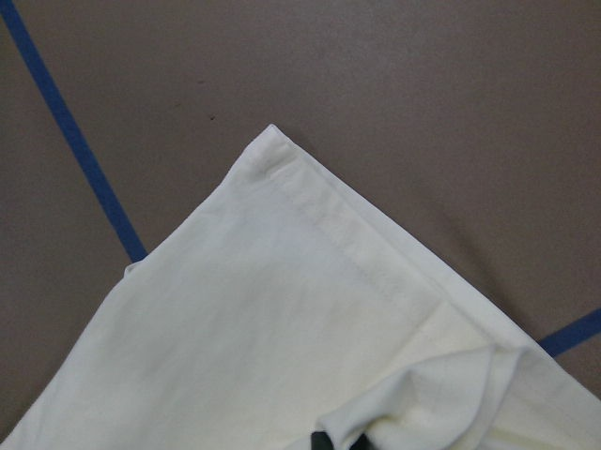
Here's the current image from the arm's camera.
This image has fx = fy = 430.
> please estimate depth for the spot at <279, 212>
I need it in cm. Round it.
23 cm.
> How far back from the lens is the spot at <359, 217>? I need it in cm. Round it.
22 cm.
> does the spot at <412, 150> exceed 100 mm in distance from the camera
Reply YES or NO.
YES.
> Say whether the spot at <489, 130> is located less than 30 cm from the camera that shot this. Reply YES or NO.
YES.
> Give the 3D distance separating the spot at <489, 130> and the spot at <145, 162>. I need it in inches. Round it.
7 in.
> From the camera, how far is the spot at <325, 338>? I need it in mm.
219 mm.
